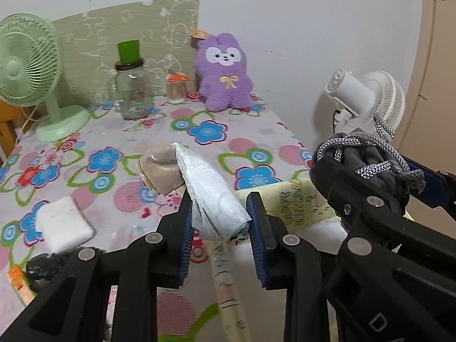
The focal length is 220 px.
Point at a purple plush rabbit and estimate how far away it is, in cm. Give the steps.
Position in the image: (220, 59)
Edges: (201, 77), (246, 68)
Apparent size = sqrt((246 - 201)^2 + (77 - 68)^2) = 46 px
Actual size: about 11.8 cm
Distance = focal length * actual size / apparent size = 220 * 11.8 / 46 = 56.4 cm
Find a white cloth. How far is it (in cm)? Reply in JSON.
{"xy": [63, 227], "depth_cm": 23.3}
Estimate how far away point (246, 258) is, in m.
0.230
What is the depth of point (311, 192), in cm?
22.1
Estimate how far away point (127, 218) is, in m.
0.287
